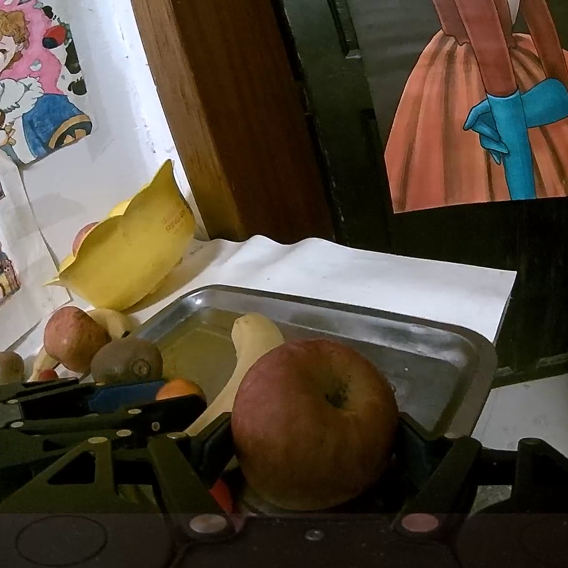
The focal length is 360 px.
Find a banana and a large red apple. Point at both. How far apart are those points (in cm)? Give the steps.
Banana: at (256, 334), depth ≈ 22.9 cm
Large red apple: at (314, 410), depth ≈ 10.8 cm
Gap in the image plane ≈ 4.4 cm
Depth gap = 22.9 - 10.8 = 12.1 cm
Distance = √(gap in the image plane² + depth gap²) = √(4.4² + 12.1²) = 12.9 cm
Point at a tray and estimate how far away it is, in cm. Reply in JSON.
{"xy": [440, 369], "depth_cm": 19.7}
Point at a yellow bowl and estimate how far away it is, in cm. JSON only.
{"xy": [124, 257], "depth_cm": 32.0}
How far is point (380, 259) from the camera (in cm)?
34.0
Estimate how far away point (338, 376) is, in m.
0.120
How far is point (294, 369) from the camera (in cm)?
11.6
